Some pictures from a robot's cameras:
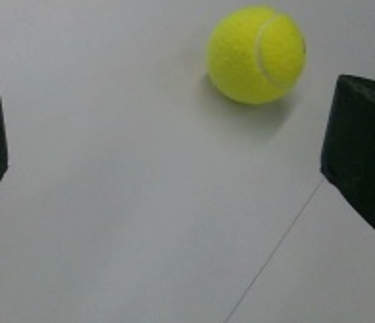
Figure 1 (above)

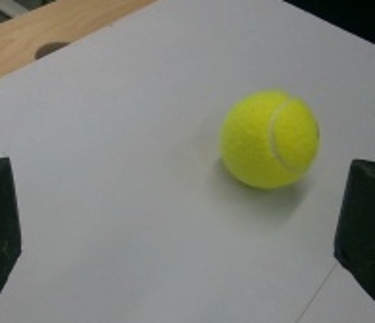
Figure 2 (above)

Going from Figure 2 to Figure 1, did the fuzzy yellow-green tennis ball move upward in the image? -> yes
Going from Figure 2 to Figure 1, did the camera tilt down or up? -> down
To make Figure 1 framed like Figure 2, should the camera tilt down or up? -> up
